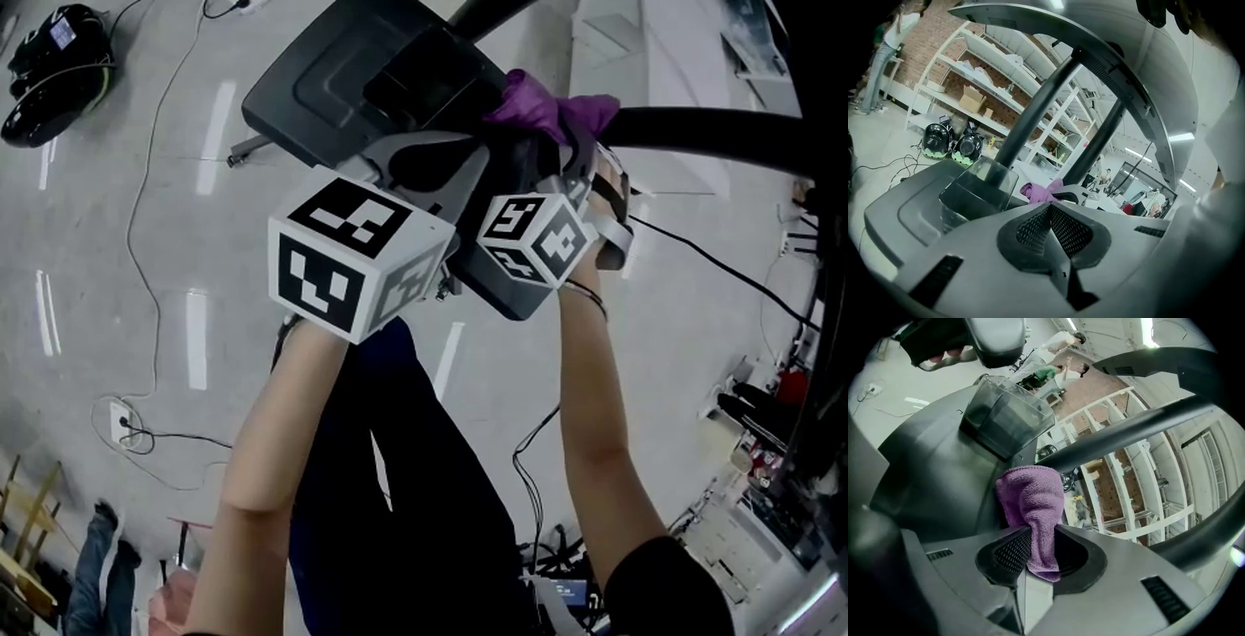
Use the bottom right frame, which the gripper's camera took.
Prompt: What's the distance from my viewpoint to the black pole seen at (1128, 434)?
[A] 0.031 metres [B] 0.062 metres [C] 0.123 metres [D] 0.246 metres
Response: C

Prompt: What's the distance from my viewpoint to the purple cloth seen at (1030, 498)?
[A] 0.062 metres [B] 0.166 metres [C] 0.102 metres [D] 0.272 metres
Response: C

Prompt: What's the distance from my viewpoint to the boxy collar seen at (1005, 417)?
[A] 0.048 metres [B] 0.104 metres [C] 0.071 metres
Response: B

